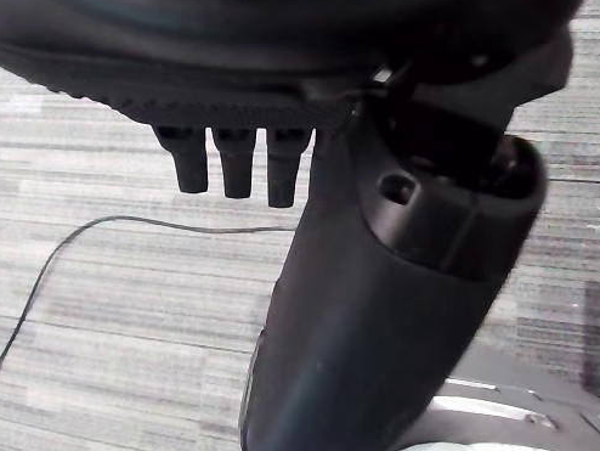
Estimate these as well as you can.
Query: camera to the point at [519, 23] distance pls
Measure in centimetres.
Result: Estimated at 5.1 centimetres.
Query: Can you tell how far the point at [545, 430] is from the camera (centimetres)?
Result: 14.2 centimetres or so.
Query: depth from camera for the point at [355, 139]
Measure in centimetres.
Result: The depth is 7.0 centimetres.
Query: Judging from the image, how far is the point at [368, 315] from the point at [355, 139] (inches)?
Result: approx 1.3 inches
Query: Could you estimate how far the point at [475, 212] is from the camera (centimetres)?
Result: 6.2 centimetres or so.
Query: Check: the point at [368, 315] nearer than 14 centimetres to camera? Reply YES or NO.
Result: YES
